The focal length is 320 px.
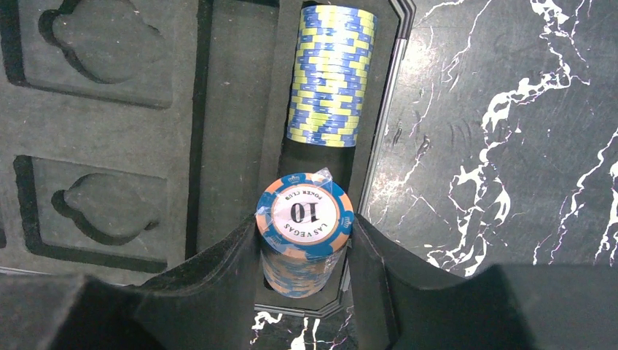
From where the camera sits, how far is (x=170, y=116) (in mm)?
175

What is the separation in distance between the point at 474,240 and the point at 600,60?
151mm

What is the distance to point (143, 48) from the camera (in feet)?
0.606

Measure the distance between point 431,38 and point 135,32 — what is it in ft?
0.609

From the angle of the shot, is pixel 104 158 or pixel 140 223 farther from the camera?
pixel 140 223

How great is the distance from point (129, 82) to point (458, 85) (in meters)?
0.212

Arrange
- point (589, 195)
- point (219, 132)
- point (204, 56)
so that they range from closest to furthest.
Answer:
point (204, 56)
point (219, 132)
point (589, 195)

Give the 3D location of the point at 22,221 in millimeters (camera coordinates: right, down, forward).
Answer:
(-181, 27, 197)

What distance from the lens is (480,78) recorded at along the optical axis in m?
0.217

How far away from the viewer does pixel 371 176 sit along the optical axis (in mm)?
185

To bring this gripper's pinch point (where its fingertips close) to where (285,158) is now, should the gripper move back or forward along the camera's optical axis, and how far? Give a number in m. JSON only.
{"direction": "forward", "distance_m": 0.053}

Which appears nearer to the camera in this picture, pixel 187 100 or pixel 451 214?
pixel 187 100

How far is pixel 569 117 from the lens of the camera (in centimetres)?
22.4

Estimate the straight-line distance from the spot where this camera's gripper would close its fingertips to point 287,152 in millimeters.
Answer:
64

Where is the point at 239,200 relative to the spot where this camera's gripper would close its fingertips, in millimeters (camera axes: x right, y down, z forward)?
(-45, -4, 62)

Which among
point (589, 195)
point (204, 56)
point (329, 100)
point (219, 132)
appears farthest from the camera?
point (589, 195)

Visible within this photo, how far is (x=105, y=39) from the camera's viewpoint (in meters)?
0.184

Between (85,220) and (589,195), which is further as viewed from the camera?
(589,195)

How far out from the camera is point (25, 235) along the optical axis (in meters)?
0.201

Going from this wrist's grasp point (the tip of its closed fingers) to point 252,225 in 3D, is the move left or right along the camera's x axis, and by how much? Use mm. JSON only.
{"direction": "left", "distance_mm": 20}

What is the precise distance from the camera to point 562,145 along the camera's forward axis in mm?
230

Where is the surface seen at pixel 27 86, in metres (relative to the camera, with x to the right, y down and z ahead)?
(-0.158, -0.051, 0.175)

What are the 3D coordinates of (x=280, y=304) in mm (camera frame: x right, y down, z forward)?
(-19, 85, 213)

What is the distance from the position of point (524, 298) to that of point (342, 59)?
138 millimetres

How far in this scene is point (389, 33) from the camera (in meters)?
0.164

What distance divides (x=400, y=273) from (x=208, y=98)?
0.160 m

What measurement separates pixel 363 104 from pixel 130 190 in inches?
6.37
